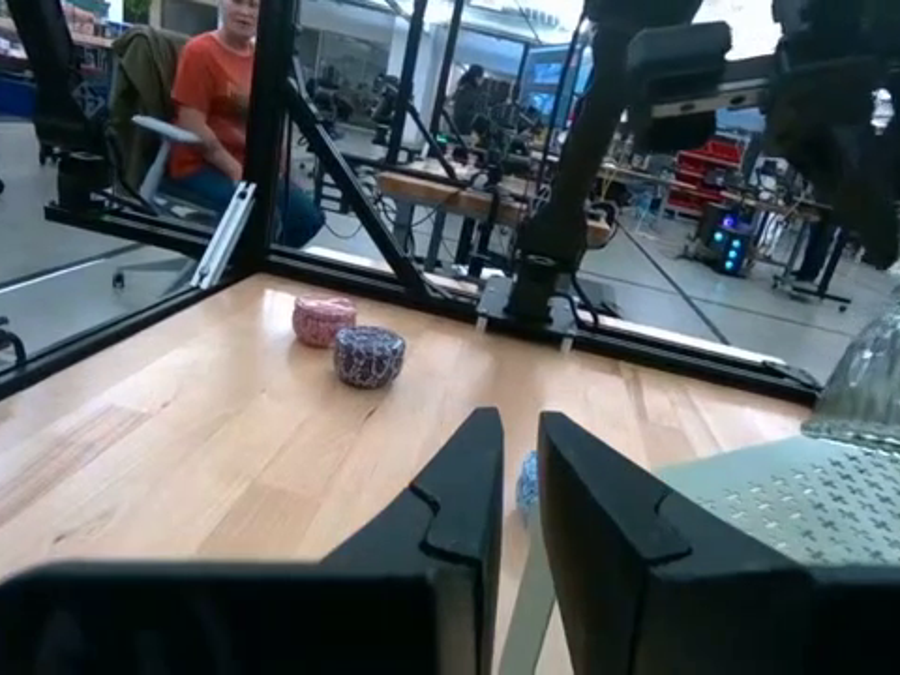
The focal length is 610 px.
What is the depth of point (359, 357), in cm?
52.0
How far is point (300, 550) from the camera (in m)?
0.332
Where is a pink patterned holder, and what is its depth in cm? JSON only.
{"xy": [323, 315], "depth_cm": 58.9}
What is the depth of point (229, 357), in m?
0.536
